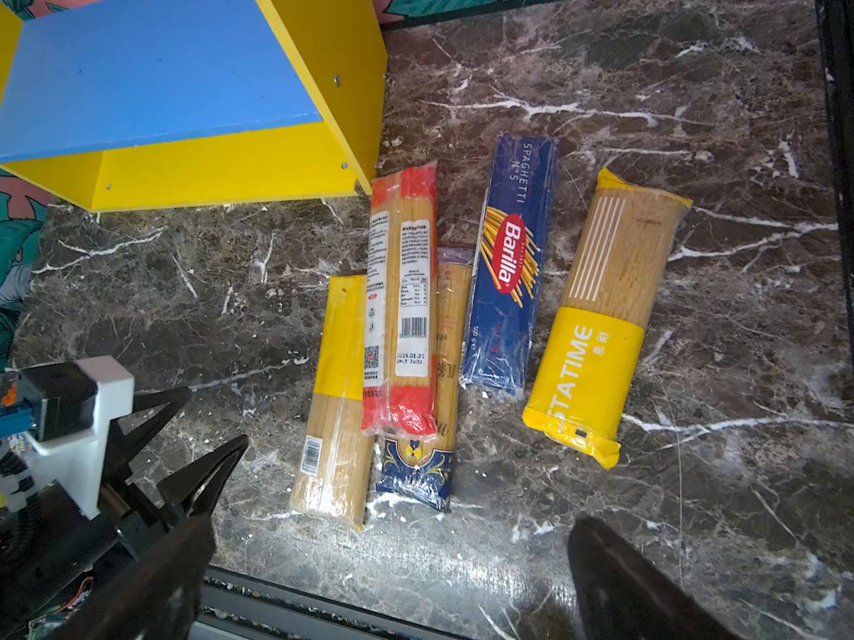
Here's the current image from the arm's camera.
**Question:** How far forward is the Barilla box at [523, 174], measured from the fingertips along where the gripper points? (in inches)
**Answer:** 14.0

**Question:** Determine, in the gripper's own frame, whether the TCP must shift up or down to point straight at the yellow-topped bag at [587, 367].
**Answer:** down

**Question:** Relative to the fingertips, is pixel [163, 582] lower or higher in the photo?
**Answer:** lower

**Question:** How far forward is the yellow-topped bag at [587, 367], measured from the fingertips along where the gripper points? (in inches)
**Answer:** 9.2

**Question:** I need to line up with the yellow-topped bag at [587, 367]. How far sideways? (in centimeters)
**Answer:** 19.7 to the right

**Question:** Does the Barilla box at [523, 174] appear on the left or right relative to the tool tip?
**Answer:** right

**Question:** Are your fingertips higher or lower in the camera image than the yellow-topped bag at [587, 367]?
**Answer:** lower

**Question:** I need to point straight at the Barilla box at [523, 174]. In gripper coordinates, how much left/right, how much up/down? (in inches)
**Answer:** 5.9 to the right, then 2.1 up

